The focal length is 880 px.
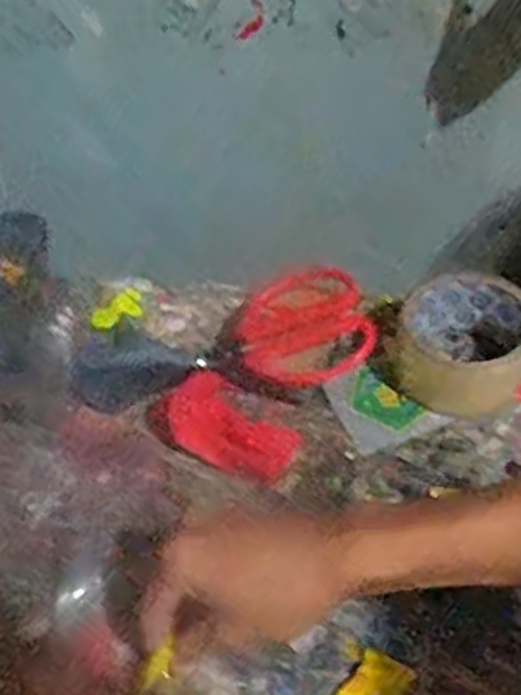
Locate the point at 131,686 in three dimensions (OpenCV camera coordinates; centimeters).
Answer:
(-7.2, 19.0, 46.4)

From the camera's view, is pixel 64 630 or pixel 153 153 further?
pixel 153 153

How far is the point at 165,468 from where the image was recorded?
57.2 centimetres

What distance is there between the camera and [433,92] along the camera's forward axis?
0.928m

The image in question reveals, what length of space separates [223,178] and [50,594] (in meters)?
0.601

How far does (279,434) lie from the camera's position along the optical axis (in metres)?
0.585

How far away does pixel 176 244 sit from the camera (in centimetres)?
105.5

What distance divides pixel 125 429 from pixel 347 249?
0.516 meters

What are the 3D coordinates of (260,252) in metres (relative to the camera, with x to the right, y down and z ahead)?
(-0.002, -0.103, 1.055)

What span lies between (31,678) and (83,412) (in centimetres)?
19.5

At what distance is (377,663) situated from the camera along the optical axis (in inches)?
18.64

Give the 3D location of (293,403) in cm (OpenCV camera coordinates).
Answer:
(2.2, 4.0, 60.2)

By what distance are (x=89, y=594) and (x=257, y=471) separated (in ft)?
0.446

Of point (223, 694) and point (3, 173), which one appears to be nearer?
point (223, 694)

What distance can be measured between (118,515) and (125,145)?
0.540 m

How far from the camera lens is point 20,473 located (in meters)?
0.571

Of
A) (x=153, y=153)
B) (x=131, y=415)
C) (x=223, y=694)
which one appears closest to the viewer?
(x=223, y=694)

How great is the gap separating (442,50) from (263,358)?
1.437ft

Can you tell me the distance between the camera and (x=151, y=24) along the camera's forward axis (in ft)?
2.921

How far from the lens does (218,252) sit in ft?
3.482

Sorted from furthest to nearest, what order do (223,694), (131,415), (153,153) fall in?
1. (153,153)
2. (131,415)
3. (223,694)

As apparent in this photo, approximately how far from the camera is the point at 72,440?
588mm

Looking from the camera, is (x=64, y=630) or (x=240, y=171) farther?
(x=240, y=171)
